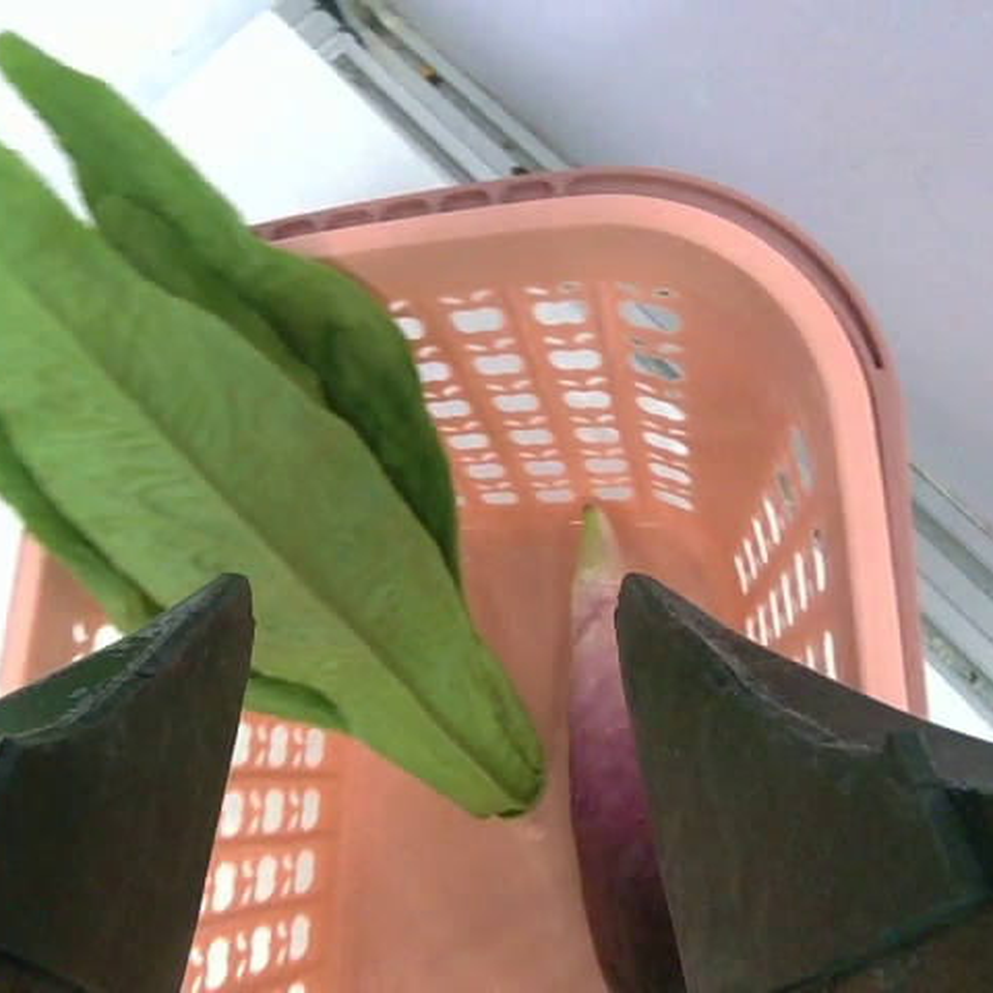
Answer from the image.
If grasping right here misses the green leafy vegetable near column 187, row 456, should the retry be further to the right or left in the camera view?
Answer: left
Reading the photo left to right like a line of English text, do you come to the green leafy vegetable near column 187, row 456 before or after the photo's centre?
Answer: before
